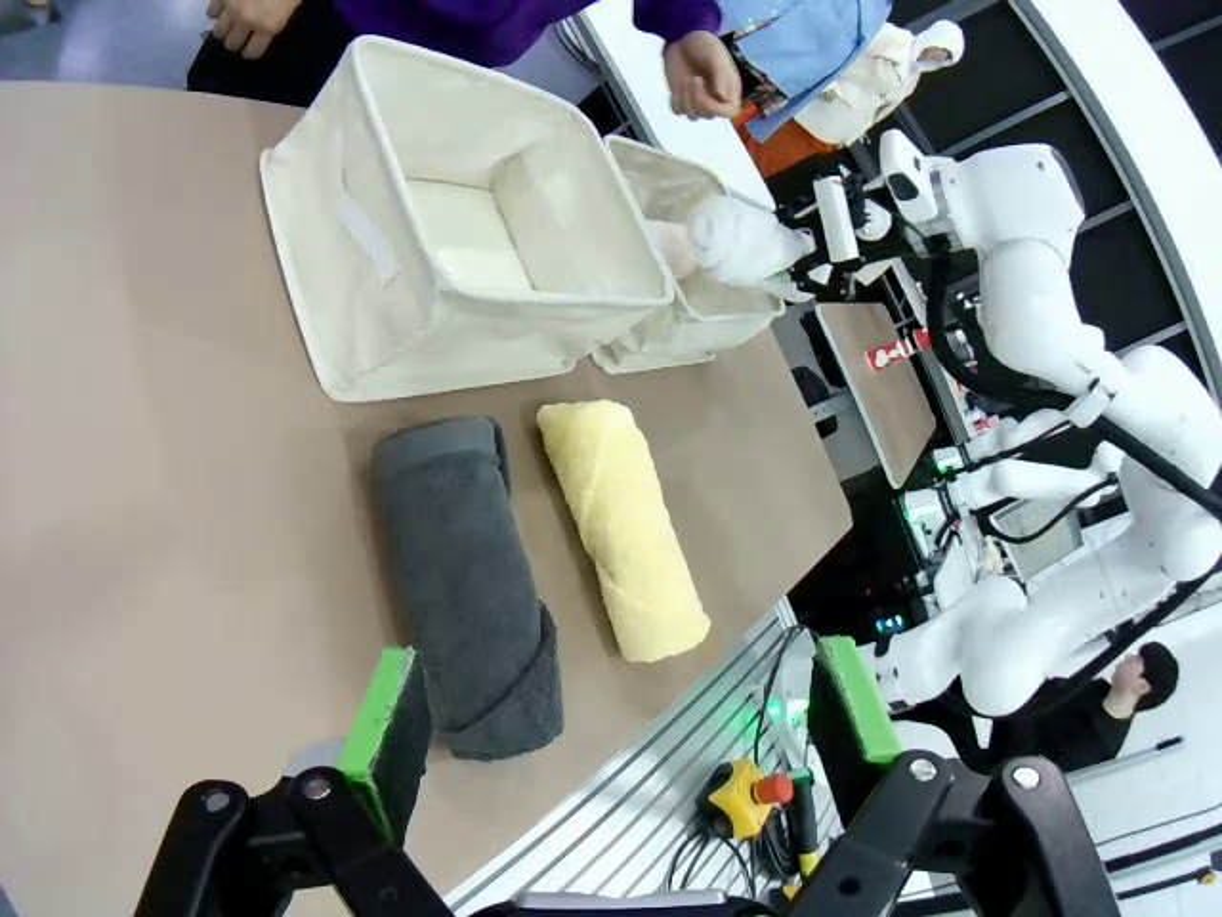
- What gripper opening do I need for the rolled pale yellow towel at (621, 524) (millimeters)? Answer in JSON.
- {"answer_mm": 75}
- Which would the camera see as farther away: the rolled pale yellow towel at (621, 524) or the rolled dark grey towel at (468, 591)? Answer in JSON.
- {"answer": "rolled pale yellow towel"}
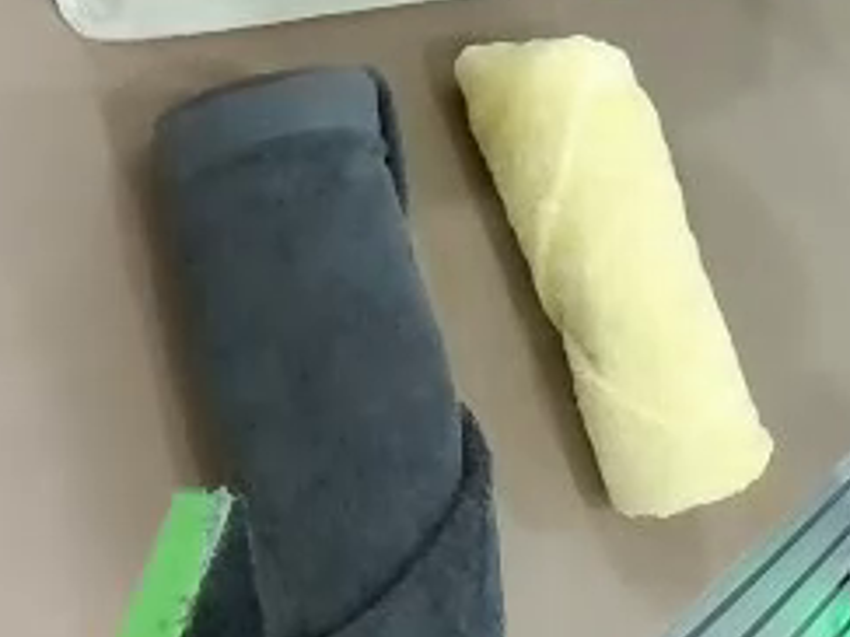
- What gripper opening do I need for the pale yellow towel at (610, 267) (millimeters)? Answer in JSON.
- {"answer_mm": 76}
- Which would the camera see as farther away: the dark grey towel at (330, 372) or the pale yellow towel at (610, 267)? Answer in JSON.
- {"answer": "pale yellow towel"}
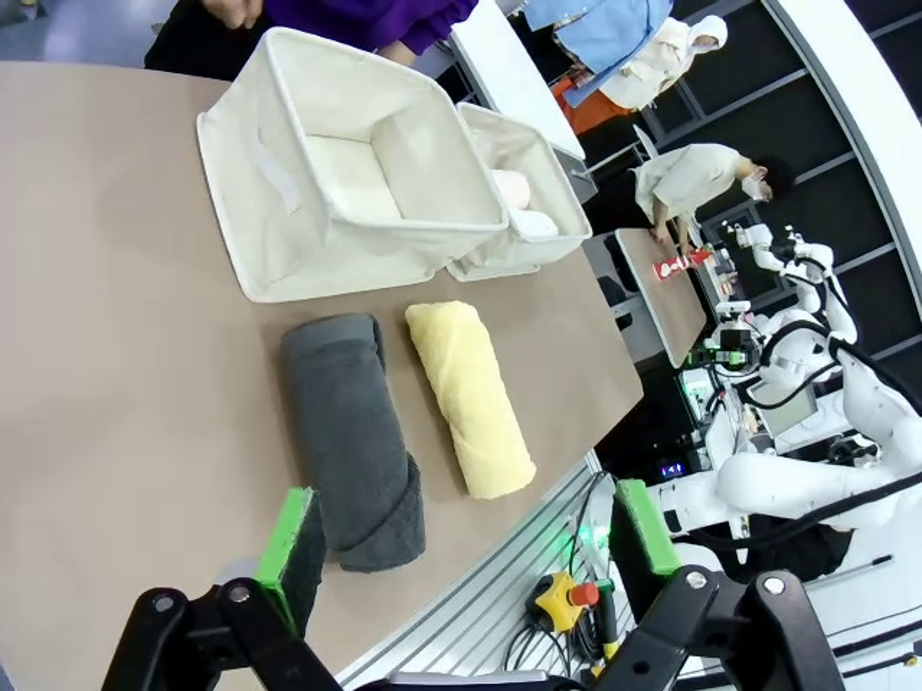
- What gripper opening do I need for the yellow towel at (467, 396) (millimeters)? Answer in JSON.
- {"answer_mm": 76}
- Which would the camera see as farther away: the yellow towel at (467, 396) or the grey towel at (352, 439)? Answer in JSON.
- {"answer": "yellow towel"}
